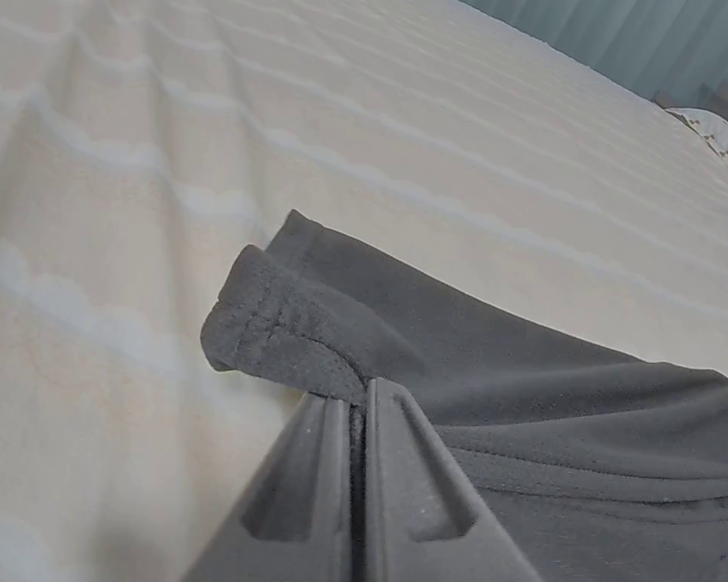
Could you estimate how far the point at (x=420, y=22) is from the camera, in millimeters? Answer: 550 millimeters.
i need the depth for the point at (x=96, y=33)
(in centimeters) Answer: 20.7 centimeters.
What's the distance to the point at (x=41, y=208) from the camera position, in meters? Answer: 0.134 meters.
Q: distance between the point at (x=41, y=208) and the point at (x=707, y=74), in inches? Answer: 84.1 inches.
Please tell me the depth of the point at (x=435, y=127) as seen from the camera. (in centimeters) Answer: 30.2 centimeters.
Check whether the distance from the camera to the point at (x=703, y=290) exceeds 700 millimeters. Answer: No.
